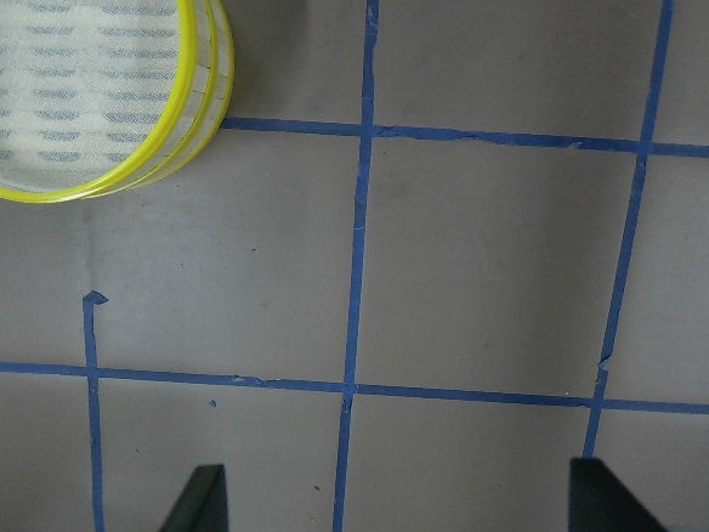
* **depth to pixel (x=68, y=107) (mm):** 396
* **camera range gap pixel (x=39, y=463) over pixel (x=34, y=96) (mm):** 167
* **depth of pixel (x=37, y=227) (mm):** 506
* **pixel (x=37, y=227) → pixel (x=34, y=96) length (mm):** 153
* **pixel (x=699, y=344) depth value (mm):** 519
* **range pixel (x=85, y=354) to pixel (x=699, y=344) (mm):** 573
